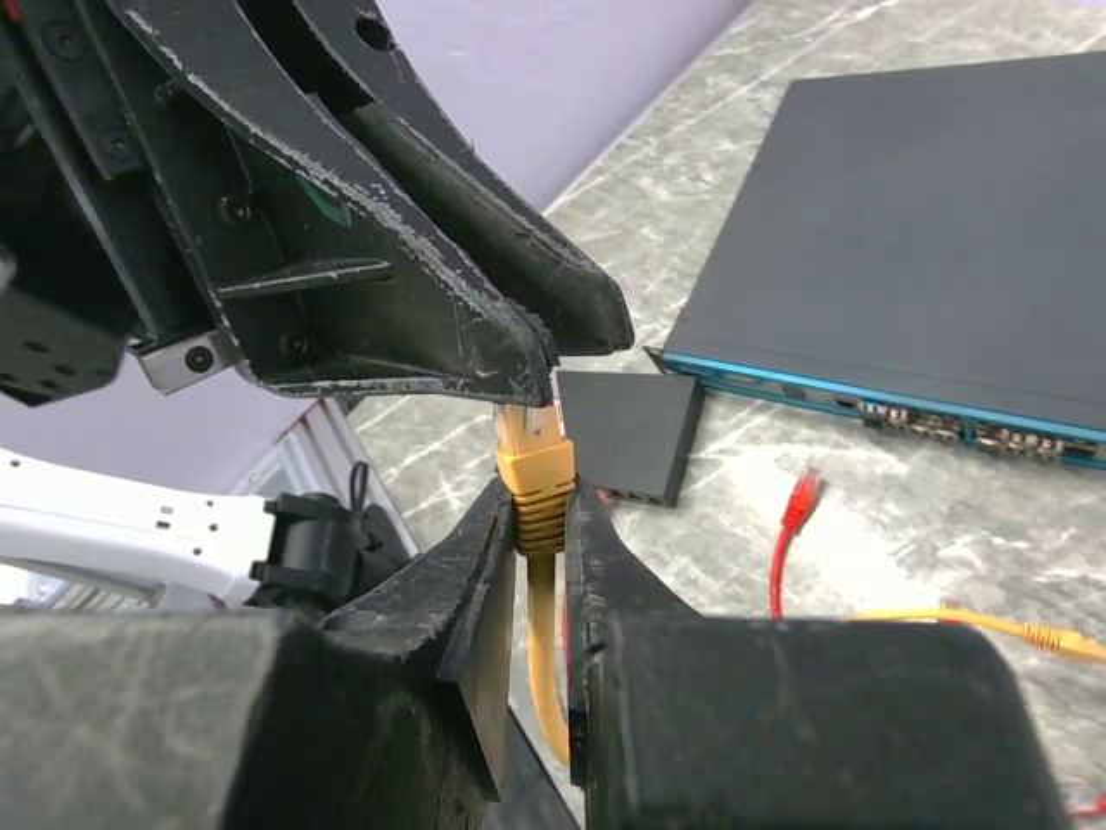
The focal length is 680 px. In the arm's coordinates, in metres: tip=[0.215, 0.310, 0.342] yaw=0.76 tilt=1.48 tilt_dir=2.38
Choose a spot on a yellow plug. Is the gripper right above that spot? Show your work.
Yellow plug: at (533, 464)
Going straight down, the gripper lands at: (841, 725)
Offset right in the image ~ 0.010 m (measured parallel to the ground, though from here the point appears left of the landing spot)
Offset up in the image ~ -0.004 m
Image right, in the arm's axes = (cos(yaw), sin(yaw)) = (cos(0.76), sin(0.76)) = (0.725, 0.689)
Image up, in the arm's axes = (-sin(yaw), cos(yaw)) = (-0.689, 0.725)
Move = offset right * image right + offset up * image up = 0.010 * (0.725, 0.689) + (-0.004) * (-0.689, 0.725) = (0.010, 0.004) m
New position = tip + move = (0.215, 0.310) + (0.010, 0.004) = (0.225, 0.314) m
Distance to move = sqrt(0.010**2 + 0.004**2) = 0.011 m
Lined up (within 0.02 m)? 0.011 < 0.02, so yes
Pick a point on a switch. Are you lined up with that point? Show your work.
Switch: at (916, 225)
Going straight down, the gripper lands at: (841, 725)
Offset right in the image ~ 0.123 m
Offset up in the image ~ 0.301 m
Image right, in the arm's axes = (cos(yaw), sin(yaw)) = (cos(0.76), sin(0.76)) = (0.725, 0.689)
Image up, in the arm's axes = (-sin(yaw), cos(yaw)) = (-0.689, 0.725)
Move = offset right * image right + offset up * image up = 0.123 * (0.725, 0.689) + 0.301 * (-0.689, 0.725) = (-0.118, 0.303) m
New position = tip + move = (0.215, 0.310) + (-0.118, 0.303) = (0.097, 0.613) m
Distance to move = sqrt((-0.118)**2 + 0.303**2) = 0.325 m
Lined up (within 0.02 m)? 0.325 >= 0.02, so no
